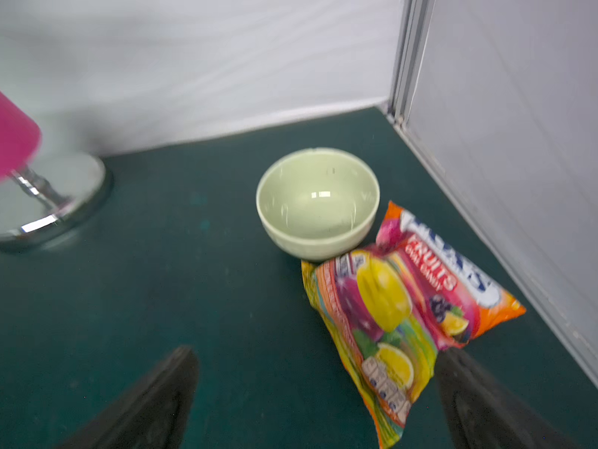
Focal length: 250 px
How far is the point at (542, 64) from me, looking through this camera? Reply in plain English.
8.7in, roughly.
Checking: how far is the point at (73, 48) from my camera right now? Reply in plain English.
It's about 13.5in away.
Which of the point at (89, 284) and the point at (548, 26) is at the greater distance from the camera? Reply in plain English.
The point at (89, 284) sits farther back.
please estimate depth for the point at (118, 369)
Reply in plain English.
Estimated at 8.8in.
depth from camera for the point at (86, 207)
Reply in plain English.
Maybe 13.2in.
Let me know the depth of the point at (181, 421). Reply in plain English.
3.7in, roughly.
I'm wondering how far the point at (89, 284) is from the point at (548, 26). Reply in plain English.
Estimated: 19.8in.
